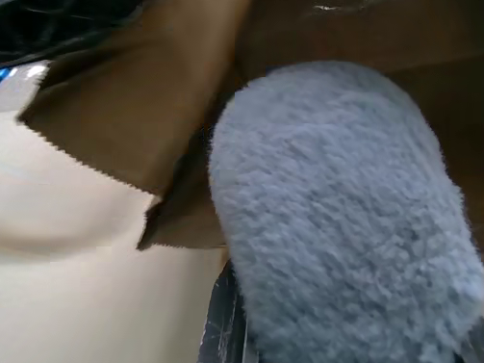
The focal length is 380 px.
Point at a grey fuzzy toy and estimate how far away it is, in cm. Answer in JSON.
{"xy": [359, 268], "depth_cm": 5.5}
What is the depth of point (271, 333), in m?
0.054
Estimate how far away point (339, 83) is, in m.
0.066
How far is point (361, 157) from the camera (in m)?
0.059
